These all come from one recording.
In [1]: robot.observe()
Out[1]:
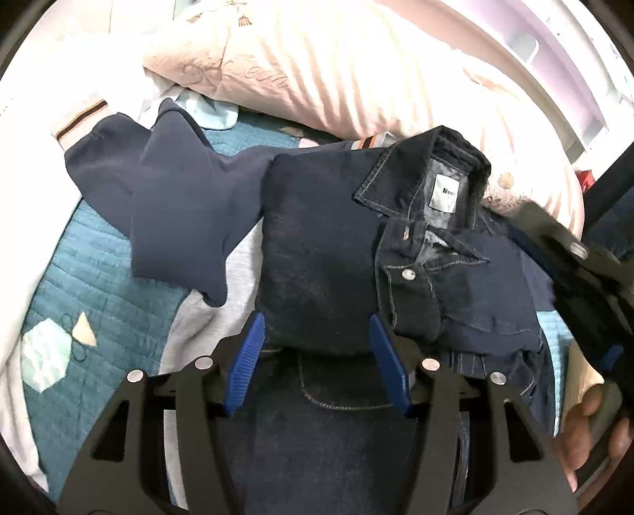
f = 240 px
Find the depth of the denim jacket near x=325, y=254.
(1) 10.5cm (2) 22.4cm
2
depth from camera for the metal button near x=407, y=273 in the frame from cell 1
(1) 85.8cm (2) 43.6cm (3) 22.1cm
3
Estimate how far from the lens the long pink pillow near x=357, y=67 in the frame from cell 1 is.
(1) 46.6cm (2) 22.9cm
2
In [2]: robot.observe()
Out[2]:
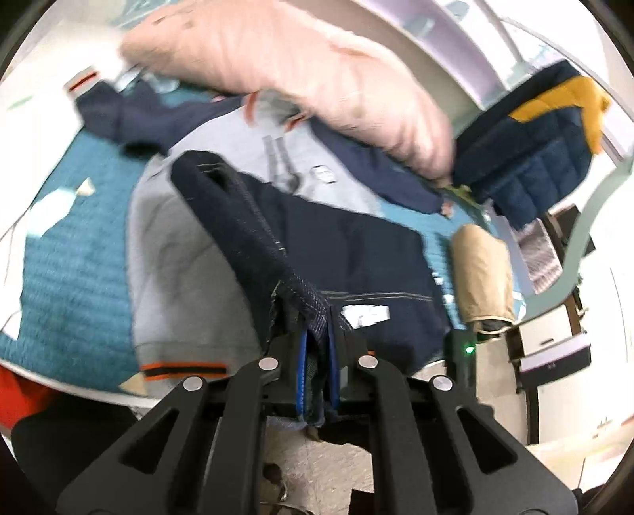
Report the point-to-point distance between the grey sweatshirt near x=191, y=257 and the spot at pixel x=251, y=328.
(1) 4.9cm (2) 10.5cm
2
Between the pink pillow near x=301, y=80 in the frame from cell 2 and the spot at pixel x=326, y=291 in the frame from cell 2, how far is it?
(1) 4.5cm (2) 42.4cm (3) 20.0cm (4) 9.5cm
2
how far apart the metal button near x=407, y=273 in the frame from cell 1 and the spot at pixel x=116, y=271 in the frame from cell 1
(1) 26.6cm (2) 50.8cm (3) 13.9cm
1
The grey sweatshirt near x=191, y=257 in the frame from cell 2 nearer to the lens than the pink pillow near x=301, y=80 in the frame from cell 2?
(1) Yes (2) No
1
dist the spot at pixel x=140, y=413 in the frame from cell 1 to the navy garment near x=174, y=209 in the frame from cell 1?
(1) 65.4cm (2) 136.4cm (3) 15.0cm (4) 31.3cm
3
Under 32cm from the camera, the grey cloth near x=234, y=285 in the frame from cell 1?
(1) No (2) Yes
2
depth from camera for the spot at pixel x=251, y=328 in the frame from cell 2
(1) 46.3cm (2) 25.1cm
2
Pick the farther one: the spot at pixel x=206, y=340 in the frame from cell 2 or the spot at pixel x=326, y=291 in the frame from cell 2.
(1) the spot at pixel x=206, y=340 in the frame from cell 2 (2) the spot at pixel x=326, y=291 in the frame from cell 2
2
